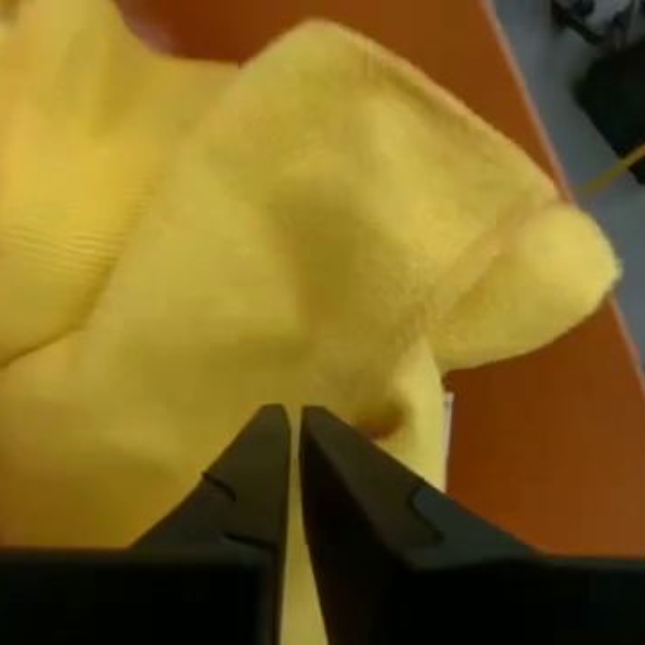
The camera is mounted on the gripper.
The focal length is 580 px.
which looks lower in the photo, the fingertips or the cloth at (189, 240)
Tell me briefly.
The fingertips are lower in the photo.
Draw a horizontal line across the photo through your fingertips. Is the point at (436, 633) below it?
Yes.
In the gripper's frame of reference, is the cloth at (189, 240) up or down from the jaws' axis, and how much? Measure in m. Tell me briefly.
It's 0.025 metres up in the gripper's frame.
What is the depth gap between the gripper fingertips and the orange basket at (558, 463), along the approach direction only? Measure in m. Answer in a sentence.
Counting only the direction the gripper points, the orange basket at (558, 463) is ahead of the jaw tips by 0.063 metres.
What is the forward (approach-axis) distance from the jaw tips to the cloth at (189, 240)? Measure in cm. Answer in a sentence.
The forward offset of the cloth at (189, 240) from the gripper's fingertips along the tool axis is 4.4 centimetres.
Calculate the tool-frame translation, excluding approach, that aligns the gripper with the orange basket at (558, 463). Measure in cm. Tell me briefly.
Move 9.1 centimetres right and 5.1 centimetres down.
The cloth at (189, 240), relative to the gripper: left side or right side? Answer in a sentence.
Aligning the TCP with the cloth at (189, 240) requires a shift to the left.
